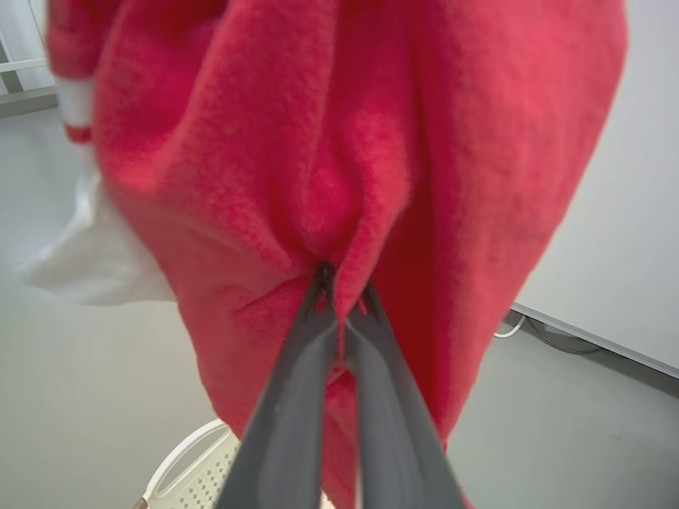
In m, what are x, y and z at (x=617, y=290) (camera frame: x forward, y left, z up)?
(0.555, -0.460, -0.060)

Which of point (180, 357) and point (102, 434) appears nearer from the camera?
point (102, 434)

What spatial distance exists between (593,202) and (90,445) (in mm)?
862

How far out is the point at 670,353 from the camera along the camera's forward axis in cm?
54.8

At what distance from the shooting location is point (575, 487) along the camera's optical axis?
48.5 cm

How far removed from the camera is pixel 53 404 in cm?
58.0

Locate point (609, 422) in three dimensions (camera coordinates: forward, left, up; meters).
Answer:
(0.562, -0.456, -0.284)

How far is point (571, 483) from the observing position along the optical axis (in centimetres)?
49.0

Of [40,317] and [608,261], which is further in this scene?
[40,317]

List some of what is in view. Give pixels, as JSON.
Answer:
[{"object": "fabric", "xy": [343, 283]}]

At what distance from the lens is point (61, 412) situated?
0.567 meters

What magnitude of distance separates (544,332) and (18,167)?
1949 mm

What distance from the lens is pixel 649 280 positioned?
1.704 ft

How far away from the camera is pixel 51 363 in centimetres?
64.6

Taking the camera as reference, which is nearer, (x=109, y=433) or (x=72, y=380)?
(x=109, y=433)

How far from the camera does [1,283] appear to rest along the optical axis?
32.49 inches

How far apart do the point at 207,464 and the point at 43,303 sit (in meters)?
0.653

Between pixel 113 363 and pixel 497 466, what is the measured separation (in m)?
0.688
